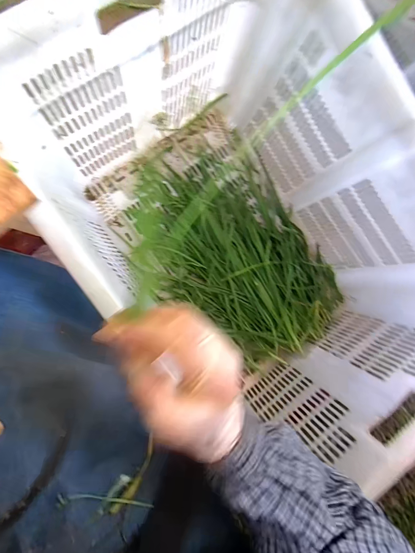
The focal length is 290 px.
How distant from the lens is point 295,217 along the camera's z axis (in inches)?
28.47

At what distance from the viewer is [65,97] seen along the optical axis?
39.7cm

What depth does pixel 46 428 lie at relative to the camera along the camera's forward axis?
239mm

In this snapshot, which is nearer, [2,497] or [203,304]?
[2,497]

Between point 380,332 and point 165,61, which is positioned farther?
point 380,332

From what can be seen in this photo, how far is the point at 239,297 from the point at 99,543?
481 mm

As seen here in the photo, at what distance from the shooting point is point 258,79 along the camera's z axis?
21.61 inches

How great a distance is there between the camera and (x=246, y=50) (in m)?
0.522

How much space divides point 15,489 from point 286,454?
21.1 centimetres

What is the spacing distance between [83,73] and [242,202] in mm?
402

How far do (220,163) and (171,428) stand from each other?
0.618m

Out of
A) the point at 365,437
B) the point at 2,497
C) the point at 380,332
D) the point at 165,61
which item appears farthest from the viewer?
the point at 380,332

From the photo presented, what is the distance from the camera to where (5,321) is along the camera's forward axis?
289mm

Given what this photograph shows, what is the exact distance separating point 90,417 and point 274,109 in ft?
1.959

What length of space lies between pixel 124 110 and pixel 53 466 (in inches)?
20.10

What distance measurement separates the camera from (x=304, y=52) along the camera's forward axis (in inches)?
17.22

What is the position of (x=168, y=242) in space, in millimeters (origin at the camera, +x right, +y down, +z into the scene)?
(-85, -75, 640)

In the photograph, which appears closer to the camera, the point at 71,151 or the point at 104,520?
the point at 104,520

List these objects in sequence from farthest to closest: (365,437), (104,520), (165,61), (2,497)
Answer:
1. (165,61)
2. (365,437)
3. (104,520)
4. (2,497)

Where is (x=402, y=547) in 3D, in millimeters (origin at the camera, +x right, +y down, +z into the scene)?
(152, 211, 227)

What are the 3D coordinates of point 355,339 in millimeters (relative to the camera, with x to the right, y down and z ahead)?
(311, 133, 615)

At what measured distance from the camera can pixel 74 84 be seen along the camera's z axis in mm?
386

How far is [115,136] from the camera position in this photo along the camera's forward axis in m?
0.552
